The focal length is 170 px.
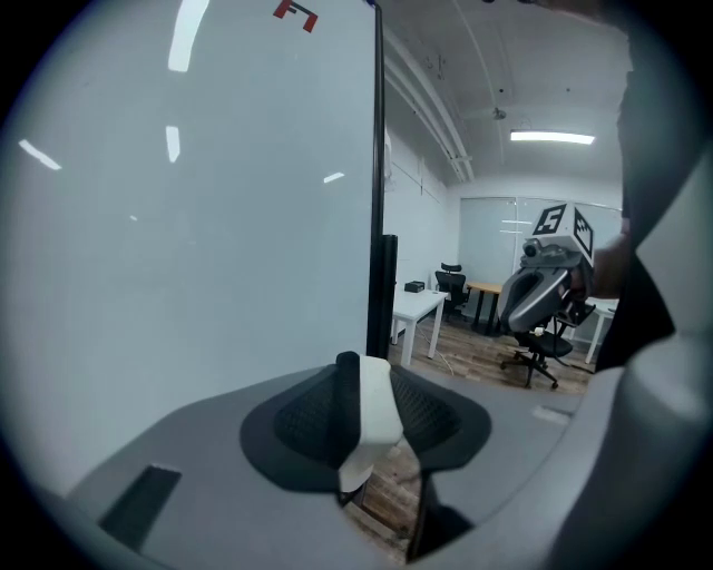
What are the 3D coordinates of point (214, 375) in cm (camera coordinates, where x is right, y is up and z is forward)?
(-9.7, -6.2, 8.5)

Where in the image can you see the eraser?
[378,415]

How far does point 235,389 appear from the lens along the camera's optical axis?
0.096 m

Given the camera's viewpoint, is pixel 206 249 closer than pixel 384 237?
Yes

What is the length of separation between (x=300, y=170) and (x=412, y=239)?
220.9 centimetres

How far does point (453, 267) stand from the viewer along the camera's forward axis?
254.8 centimetres

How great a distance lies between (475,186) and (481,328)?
8.929 ft

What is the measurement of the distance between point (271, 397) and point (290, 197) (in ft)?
0.410

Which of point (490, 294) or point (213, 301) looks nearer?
point (213, 301)

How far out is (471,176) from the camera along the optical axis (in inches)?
100.36

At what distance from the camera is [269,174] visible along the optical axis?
0.309ft

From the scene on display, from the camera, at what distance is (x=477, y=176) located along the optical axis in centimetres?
259.2

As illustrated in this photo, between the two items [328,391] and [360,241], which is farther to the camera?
[360,241]

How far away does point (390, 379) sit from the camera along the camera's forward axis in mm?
103

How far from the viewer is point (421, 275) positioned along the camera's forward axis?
245.3cm

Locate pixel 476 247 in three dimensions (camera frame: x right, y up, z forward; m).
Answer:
(2.277, 0.706, 2.814)

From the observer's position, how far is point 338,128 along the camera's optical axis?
0.124 meters

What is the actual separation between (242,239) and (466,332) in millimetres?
3018
